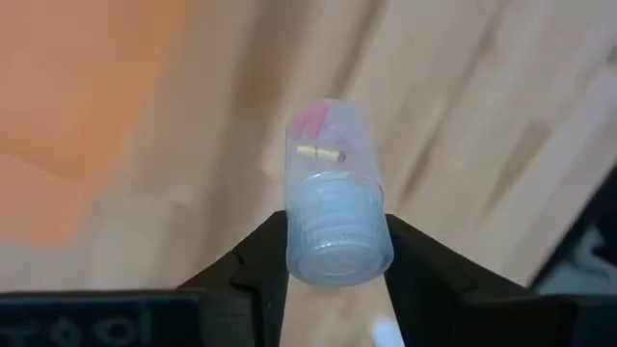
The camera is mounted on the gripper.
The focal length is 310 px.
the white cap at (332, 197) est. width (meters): 0.032
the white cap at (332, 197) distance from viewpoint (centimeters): 9.5
